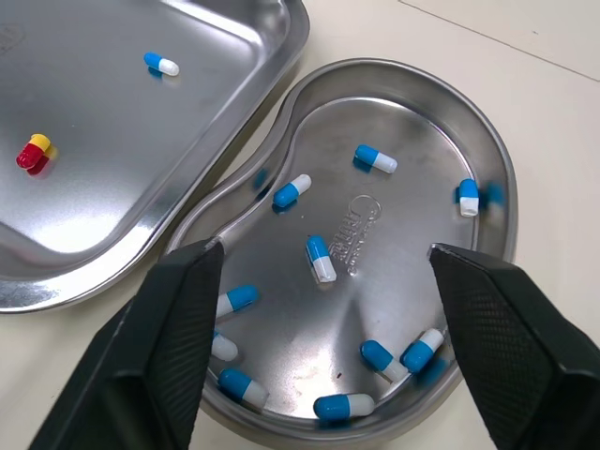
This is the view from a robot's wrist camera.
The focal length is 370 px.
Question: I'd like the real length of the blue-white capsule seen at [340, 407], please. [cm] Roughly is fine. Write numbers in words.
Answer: two centimetres

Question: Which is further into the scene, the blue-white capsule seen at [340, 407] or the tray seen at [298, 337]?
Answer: the tray

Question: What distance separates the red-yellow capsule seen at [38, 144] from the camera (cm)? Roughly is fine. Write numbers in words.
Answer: seventeen centimetres

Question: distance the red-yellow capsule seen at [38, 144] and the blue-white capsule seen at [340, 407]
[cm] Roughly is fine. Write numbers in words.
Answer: seventeen centimetres

